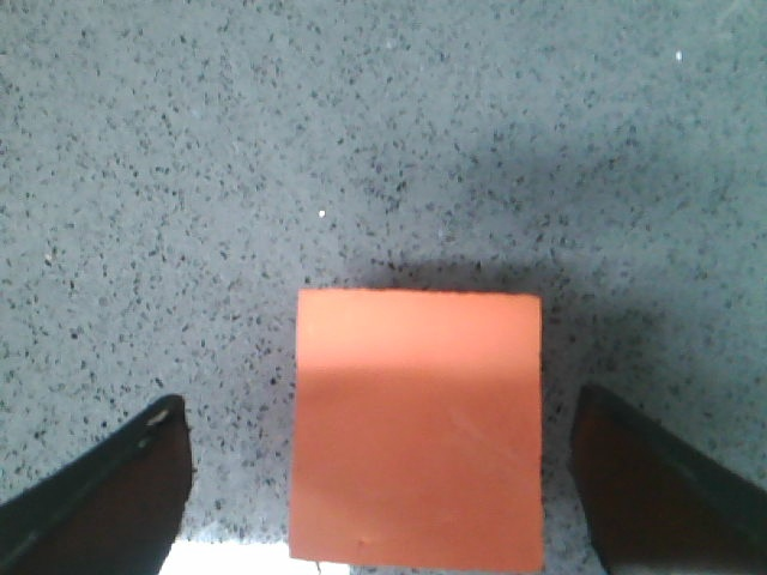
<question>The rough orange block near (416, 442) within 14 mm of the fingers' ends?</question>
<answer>No</answer>
